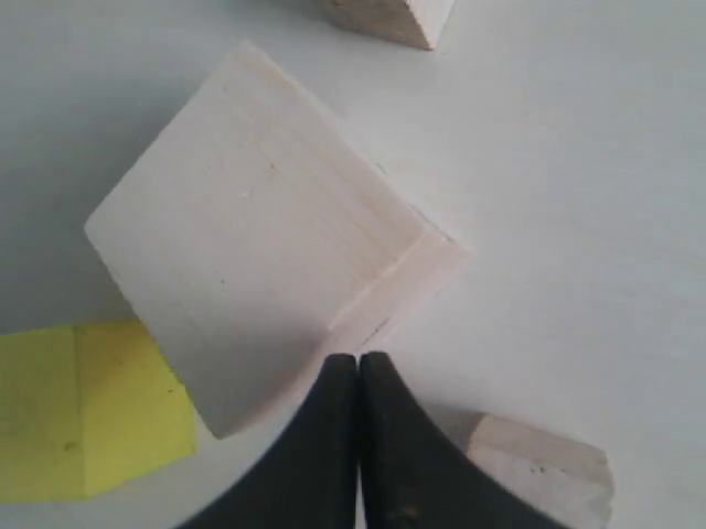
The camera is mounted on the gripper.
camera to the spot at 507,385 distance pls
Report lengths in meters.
The range from the camera to the spot at 507,385 is 0.196 meters.
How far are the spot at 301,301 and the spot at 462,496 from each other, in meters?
A string stretched from the spot at 301,301 to the spot at 462,496 would measure 0.078 meters.
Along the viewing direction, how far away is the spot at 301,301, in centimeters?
The z-distance from the camera to the spot at 301,301 is 13.8 centimeters.
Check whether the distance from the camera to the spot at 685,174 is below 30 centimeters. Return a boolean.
True
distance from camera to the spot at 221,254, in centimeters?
The spot at 221,254 is at a depth of 14.9 centimeters.
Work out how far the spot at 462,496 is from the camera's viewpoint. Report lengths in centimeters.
Along the camera's viewing axis, the spot at 462,496 is 6.6 centimeters out.
